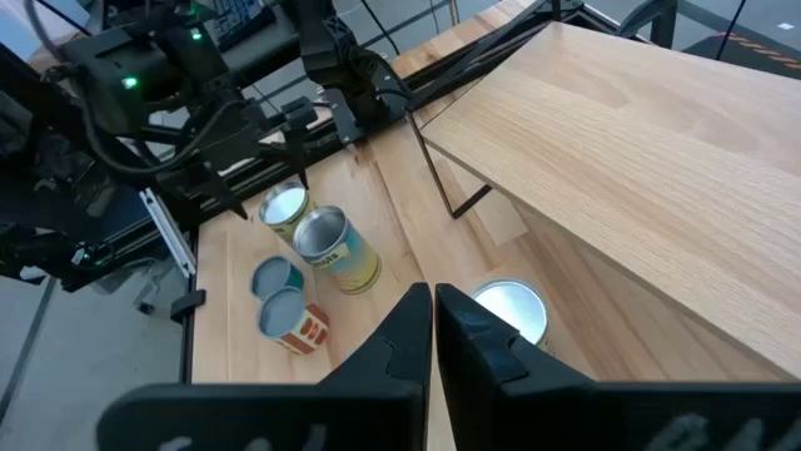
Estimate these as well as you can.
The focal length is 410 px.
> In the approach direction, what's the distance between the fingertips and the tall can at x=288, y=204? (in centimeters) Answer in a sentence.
Only counting the approach direction, the tall can at x=288, y=204 is forward of the fingertip plane by 38.1 centimetres.
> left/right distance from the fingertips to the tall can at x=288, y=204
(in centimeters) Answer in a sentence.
Centering the tool tip on the tall can at x=288, y=204 calls for a sideways translation of 14.3 centimetres to the left.
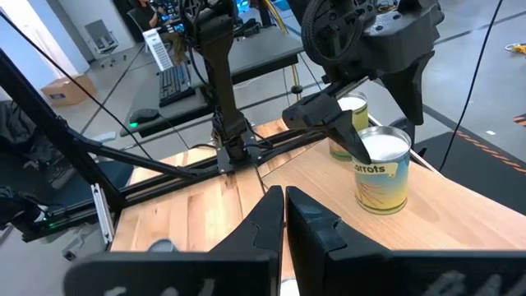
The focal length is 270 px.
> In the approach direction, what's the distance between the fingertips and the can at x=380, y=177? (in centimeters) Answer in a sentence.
Only counting the approach direction, the can at x=380, y=177 is forward of the fingertip plane by 19.1 centimetres.
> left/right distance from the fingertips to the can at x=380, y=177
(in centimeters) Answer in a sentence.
Centering the tool tip on the can at x=380, y=177 calls for a sideways translation of 13.5 centimetres to the right.
